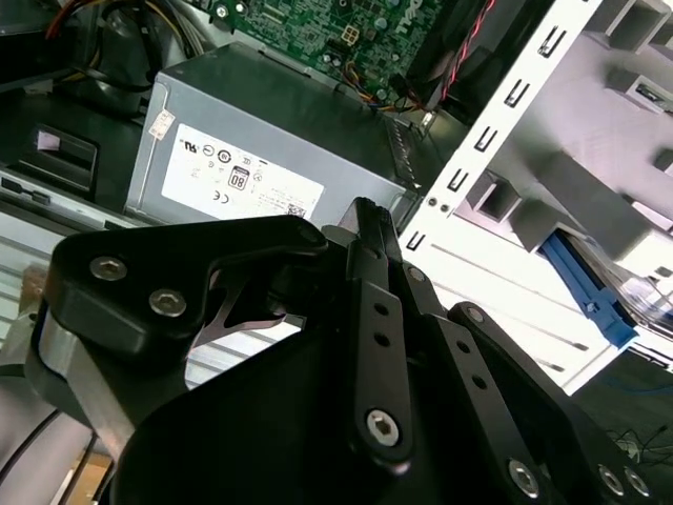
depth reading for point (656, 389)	1704 mm.
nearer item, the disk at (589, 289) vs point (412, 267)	Point (412, 267).
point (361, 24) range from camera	297 mm.
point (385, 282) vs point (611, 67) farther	Point (611, 67).
